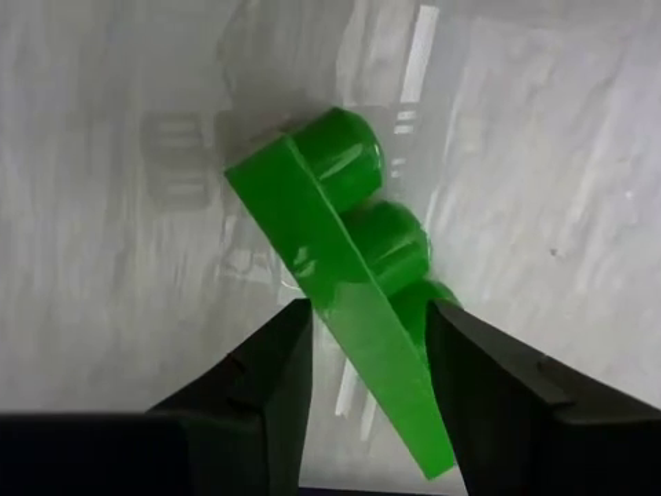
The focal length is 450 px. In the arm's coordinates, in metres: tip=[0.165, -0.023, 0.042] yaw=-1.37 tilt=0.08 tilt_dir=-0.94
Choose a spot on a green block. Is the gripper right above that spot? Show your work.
Green block: pixel (350, 241)
Spot straight below the gripper: (355, 294)
Offset right in the picture ~ -0.002 m
Offset up in the picture ~ 0.015 m
Picture right, in the arm's axes = (cos(yaw), sin(yaw)) = (cos(-1.37), sin(-1.37)) = (0.199, -0.980)
Picture up, in the arm's axes = (-sin(yaw), cos(yaw)) = (0.980, 0.199)
Move = offset right * picture right + offset up * picture up = -0.002 * (0.199, -0.980) + 0.015 * (0.980, 0.199) = (0.014, 0.005) m
Target = tip + move = (0.165, -0.023) + (0.014, 0.005) = (0.179, -0.018) m
Length of the move = sqrt(0.014**2 + 0.005**2) = 0.015 m
Lined up (within 0.02 m)? 0.015 < 0.02, so yes
